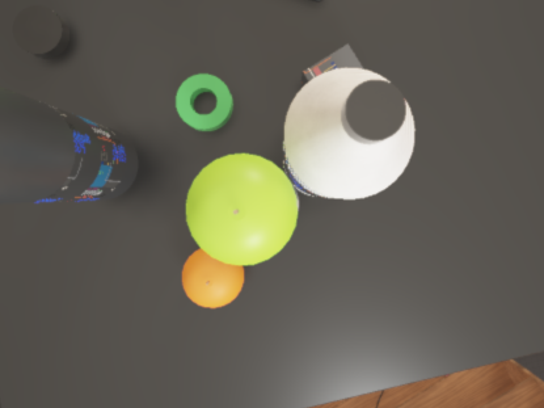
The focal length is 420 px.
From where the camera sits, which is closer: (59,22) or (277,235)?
(277,235)

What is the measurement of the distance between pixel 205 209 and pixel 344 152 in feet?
0.286

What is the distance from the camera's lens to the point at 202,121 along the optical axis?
49.4cm

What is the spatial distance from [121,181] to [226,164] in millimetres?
266

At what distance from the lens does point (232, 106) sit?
50.9cm

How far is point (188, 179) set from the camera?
515mm

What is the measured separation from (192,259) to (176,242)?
5.8 centimetres

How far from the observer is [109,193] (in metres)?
0.478

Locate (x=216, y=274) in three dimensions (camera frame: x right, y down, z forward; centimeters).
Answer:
(-5.9, 7.6, 45.4)

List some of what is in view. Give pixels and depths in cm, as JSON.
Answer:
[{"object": "bottle", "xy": [348, 135], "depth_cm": 21.7}]

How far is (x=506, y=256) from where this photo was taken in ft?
1.668

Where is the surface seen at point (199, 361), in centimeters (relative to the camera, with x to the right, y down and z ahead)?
(-8.8, 19.2, 52.1)

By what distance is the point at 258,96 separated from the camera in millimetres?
511

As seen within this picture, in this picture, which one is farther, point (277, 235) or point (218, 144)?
point (218, 144)

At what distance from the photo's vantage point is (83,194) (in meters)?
0.421

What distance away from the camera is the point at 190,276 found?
1.505 feet

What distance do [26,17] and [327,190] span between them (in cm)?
44.2

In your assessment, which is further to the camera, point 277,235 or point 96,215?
point 96,215
